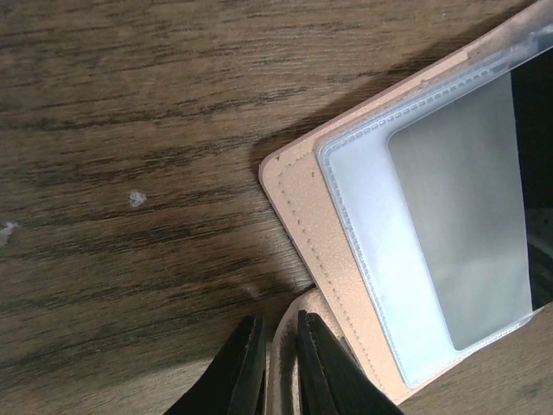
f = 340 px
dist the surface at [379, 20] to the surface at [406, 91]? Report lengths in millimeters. 17 mm
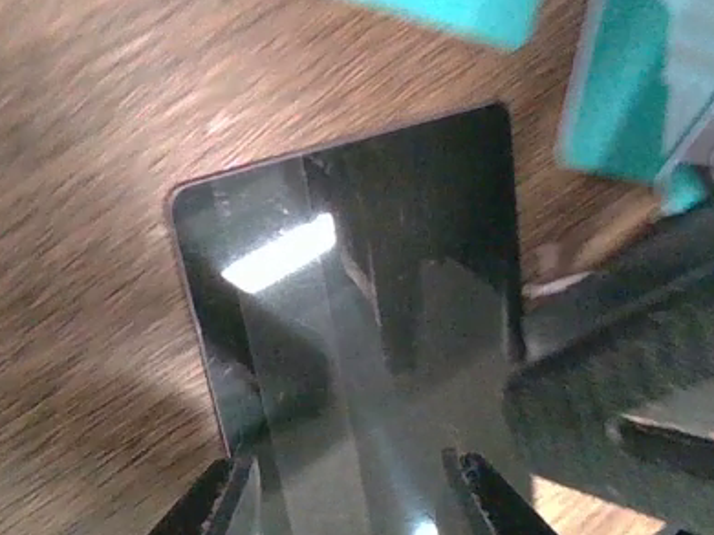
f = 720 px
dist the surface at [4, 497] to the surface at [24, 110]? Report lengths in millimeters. 46 mm
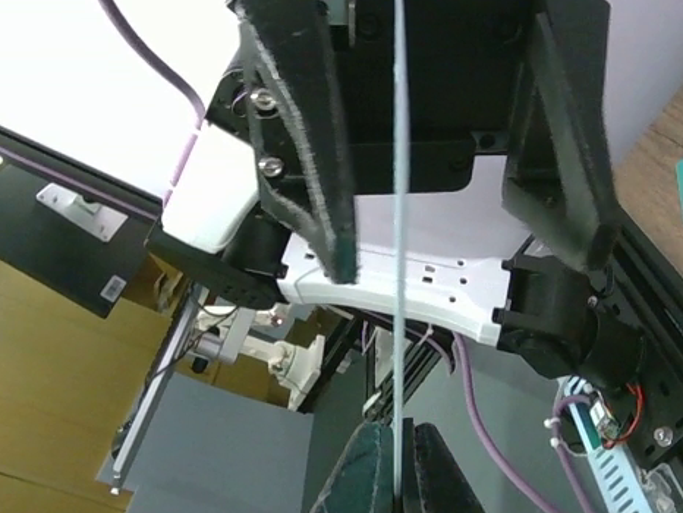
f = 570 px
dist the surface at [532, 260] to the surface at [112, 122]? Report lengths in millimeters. 551 mm
